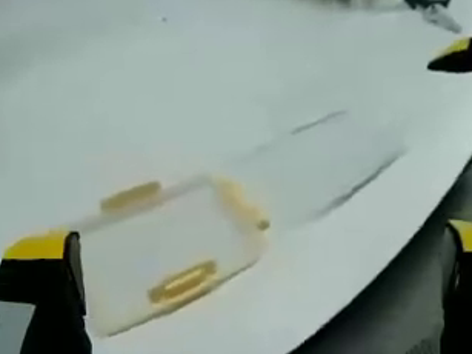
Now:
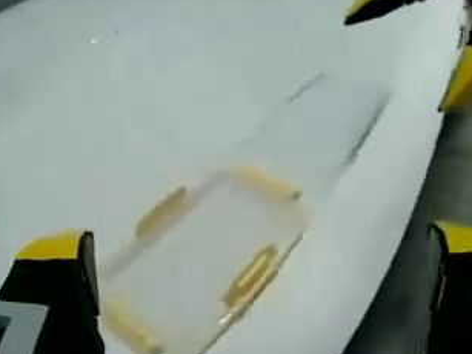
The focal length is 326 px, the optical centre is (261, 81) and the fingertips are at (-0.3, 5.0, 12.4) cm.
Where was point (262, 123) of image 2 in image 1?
[262, 145]
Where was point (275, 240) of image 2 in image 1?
[219, 260]
